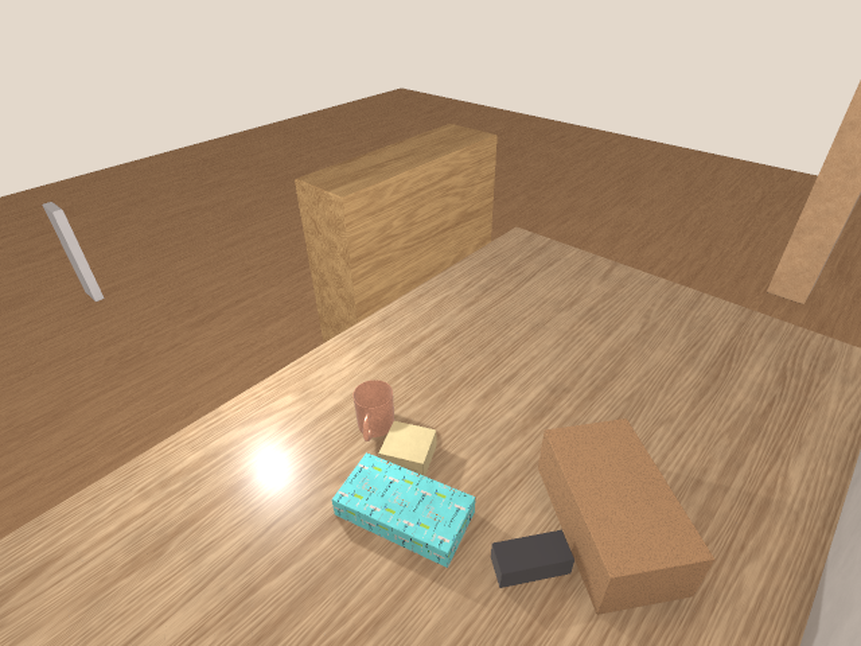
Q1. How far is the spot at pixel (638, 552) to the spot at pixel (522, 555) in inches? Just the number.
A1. 6.1

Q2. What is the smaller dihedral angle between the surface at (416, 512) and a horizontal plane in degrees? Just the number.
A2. 0

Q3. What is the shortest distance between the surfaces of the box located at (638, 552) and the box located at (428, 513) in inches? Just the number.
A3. 5.0

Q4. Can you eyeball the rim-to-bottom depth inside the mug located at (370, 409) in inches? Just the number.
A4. 2.7

